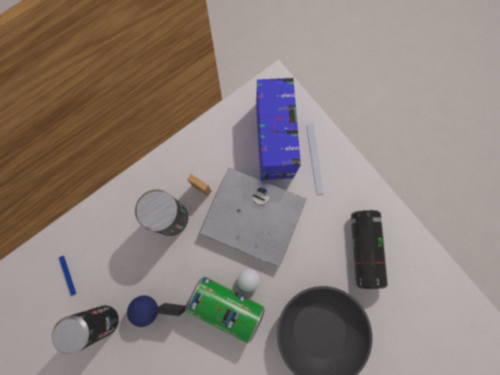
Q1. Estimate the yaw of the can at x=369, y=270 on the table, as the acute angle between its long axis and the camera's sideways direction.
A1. 89 deg

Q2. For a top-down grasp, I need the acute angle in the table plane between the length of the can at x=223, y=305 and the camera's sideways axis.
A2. 26 deg

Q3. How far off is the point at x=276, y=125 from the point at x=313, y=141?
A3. 5.1 inches

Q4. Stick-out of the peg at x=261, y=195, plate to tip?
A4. 0.6 inches

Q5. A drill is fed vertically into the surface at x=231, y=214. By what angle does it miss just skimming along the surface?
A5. 90 deg

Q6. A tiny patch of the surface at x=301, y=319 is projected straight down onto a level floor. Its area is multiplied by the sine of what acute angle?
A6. 89 deg

